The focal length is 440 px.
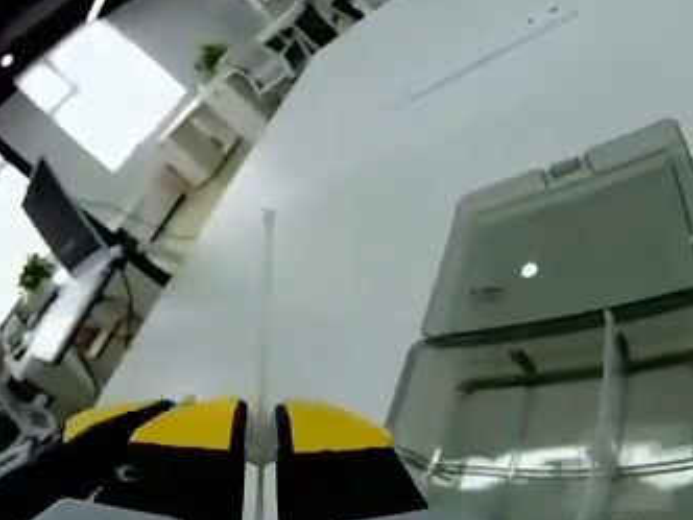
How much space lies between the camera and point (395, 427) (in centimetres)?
21.1

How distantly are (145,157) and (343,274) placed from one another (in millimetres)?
5039

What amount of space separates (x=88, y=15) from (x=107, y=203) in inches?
102.13

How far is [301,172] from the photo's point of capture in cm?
65.2

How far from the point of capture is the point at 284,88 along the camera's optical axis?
145.47 inches

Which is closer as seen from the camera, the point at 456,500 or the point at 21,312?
the point at 456,500

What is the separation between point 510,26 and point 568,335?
1.423 feet

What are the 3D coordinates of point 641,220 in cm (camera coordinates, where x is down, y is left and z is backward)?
(-1.4, -15.5, -19.2)

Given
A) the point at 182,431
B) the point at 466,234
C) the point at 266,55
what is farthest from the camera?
the point at 266,55

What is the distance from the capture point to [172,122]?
15.948 feet

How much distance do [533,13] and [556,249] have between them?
1.226 feet

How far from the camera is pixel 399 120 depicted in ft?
1.739

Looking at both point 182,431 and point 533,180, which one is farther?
point 533,180

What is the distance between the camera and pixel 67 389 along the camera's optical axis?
6.614 feet

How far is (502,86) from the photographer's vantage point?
1.338ft

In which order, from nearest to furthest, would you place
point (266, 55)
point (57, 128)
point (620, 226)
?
point (620, 226) → point (266, 55) → point (57, 128)

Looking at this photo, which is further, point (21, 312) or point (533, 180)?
point (21, 312)

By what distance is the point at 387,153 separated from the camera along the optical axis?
50.0 cm

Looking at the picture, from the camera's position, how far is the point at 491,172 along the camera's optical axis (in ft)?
1.139

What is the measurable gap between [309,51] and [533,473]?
374.4cm

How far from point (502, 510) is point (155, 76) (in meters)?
5.834

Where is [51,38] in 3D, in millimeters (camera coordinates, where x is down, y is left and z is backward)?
(-2702, 3578, -4038)

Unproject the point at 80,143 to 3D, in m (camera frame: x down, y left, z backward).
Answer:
(-1.295, 3.009, -4.237)
